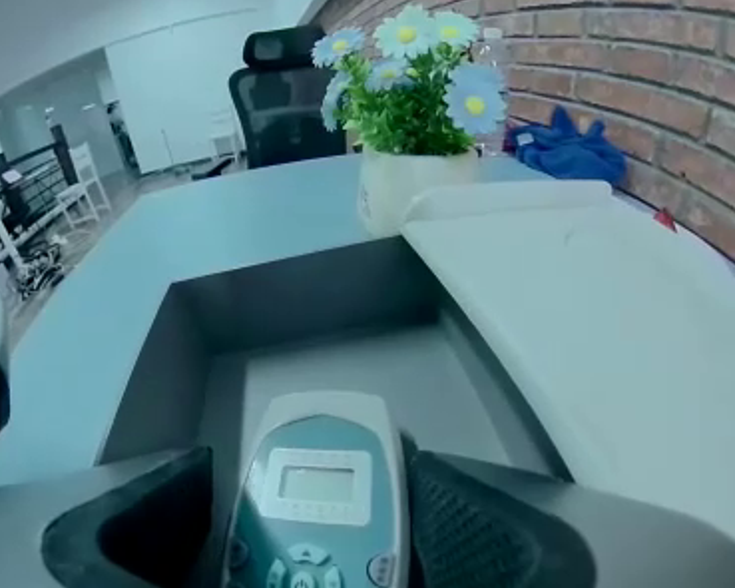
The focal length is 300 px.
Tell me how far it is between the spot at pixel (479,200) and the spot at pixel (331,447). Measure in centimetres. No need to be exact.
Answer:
12 centimetres
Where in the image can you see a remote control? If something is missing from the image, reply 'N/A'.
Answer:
(305,569)
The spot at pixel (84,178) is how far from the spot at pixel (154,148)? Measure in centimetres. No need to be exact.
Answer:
143 centimetres
